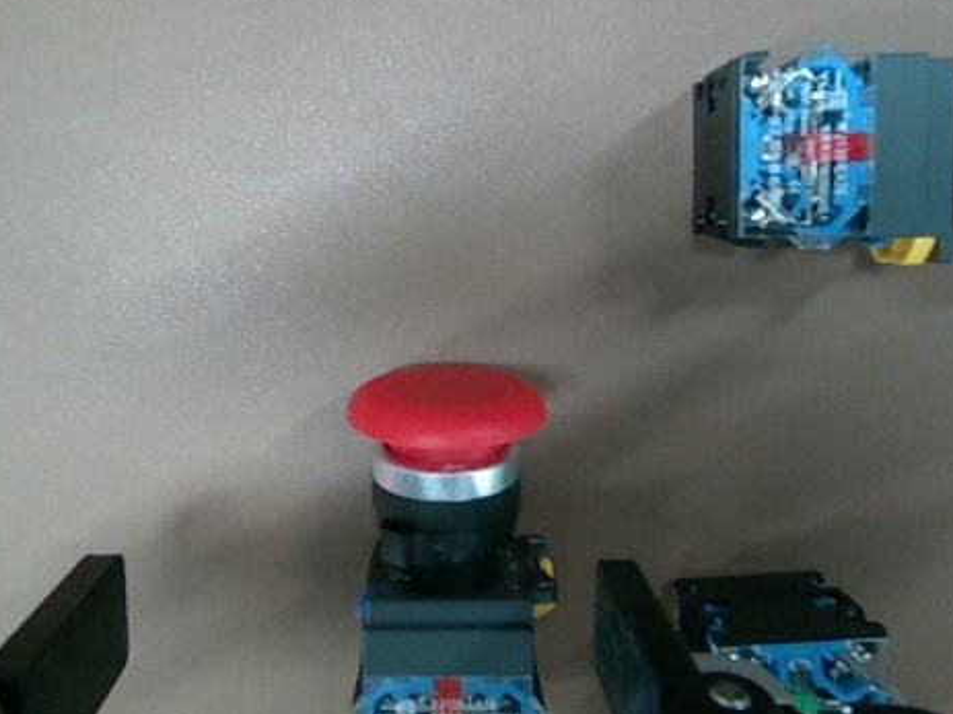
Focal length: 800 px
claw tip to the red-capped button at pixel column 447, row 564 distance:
2.4 centimeters.
